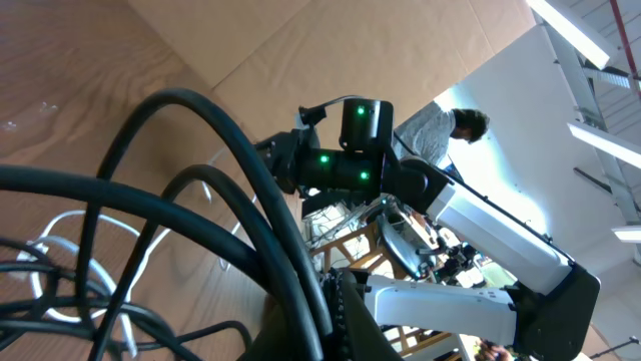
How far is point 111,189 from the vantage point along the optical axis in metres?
0.070

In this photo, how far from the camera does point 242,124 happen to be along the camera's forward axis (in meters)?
0.921

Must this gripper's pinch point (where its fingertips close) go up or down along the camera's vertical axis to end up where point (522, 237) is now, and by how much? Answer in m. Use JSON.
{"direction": "down", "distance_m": 0.032}

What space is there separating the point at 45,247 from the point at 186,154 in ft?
1.038

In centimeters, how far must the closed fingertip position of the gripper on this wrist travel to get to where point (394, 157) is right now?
32.7

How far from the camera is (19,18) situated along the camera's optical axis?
1.551 feet

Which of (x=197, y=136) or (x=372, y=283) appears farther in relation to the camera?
(x=197, y=136)

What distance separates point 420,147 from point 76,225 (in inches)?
70.00

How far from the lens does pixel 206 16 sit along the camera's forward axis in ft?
2.565

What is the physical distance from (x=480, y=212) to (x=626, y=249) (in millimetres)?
5025

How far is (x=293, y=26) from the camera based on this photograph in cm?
80.2

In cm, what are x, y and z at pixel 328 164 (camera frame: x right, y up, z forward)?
(0.7, 2.2, 42.9)

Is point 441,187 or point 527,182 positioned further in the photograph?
point 527,182

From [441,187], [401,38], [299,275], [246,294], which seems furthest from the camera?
[401,38]

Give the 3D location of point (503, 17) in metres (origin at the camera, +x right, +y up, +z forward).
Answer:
(0.454, 0.412, 0.811)

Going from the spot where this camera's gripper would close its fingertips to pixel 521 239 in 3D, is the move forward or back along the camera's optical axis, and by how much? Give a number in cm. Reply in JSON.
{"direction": "forward", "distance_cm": 28.9}

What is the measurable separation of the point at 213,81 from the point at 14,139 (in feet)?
1.811

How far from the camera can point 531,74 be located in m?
3.008

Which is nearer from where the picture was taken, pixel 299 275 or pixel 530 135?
pixel 299 275

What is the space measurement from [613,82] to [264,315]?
3.585m

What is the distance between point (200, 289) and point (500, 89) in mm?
3370

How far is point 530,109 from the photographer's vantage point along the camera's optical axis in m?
3.157

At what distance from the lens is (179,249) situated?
462mm

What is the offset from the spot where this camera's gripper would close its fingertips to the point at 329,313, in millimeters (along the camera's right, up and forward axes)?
(2, 3, -20)

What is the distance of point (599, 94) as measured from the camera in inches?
114.00

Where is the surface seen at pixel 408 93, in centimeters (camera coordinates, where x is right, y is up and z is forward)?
(23.6, 24.3, 90.1)

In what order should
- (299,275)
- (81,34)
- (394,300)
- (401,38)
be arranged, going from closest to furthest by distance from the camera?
(299,275), (394,300), (81,34), (401,38)
